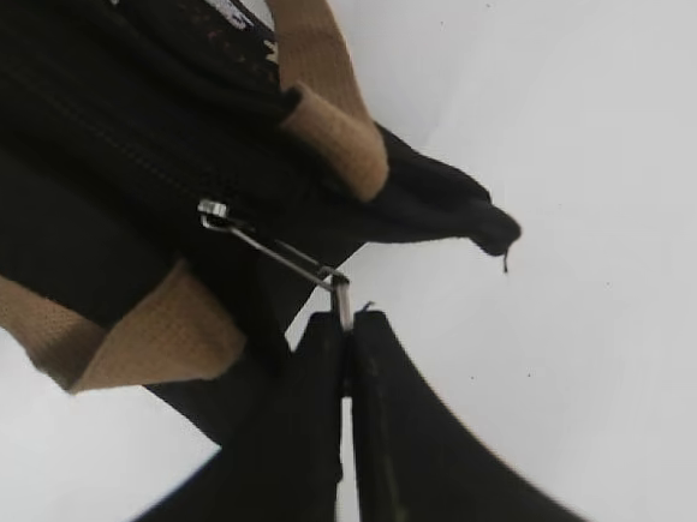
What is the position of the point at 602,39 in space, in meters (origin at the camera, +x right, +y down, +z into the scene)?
(0.137, -0.120, 0.315)

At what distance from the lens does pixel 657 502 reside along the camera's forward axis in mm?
381

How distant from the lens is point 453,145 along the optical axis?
1.016ft

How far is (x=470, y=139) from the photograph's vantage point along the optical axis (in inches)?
12.23

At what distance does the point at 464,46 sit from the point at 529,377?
190mm

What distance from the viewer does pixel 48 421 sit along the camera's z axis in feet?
0.978

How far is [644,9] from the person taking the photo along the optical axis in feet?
1.039

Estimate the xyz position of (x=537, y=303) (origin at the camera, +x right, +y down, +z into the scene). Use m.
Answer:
(0.108, 0.024, 0.338)

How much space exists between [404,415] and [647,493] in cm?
36.9

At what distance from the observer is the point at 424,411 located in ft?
0.275

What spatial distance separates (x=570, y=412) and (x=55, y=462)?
283mm

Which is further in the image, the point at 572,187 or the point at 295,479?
the point at 572,187

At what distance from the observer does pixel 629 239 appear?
1.121 feet

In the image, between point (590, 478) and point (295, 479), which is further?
point (590, 478)

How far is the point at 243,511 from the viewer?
0.061m

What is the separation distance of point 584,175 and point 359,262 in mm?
136
